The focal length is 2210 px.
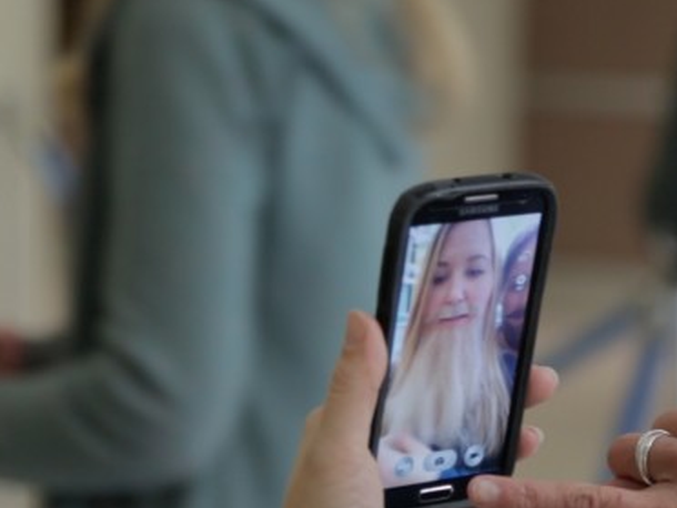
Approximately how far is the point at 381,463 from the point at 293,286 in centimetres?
72

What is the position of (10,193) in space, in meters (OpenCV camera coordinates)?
(-0.82, -0.15, 5.52)

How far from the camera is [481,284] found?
110 centimetres

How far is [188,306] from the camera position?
5.64 ft

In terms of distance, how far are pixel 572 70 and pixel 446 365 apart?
8.07 meters

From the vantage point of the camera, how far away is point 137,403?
174 centimetres

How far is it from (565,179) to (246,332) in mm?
7428

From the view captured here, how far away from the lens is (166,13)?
1.73 m

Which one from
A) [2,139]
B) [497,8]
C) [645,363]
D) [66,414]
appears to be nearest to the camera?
[66,414]

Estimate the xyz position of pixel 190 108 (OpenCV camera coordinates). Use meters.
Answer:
(-0.11, -0.11, 1.71)

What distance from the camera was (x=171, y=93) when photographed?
67.4 inches

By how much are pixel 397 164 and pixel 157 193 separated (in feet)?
0.93

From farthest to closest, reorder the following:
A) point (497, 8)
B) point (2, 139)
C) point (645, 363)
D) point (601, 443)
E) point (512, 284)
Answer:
point (497, 8), point (2, 139), point (601, 443), point (645, 363), point (512, 284)

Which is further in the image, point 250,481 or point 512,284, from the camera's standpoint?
point 250,481

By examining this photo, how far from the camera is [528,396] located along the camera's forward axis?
115 cm

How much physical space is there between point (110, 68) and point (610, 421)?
2367 mm

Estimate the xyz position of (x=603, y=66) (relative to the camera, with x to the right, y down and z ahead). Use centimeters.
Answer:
(108, -77, 902)

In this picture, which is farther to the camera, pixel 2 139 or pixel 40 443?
pixel 2 139

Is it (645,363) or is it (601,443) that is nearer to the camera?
(645,363)

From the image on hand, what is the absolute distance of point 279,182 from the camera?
1.78 m

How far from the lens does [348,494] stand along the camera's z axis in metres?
1.05

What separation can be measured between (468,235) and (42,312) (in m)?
6.31

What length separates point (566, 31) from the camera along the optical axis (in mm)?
9070
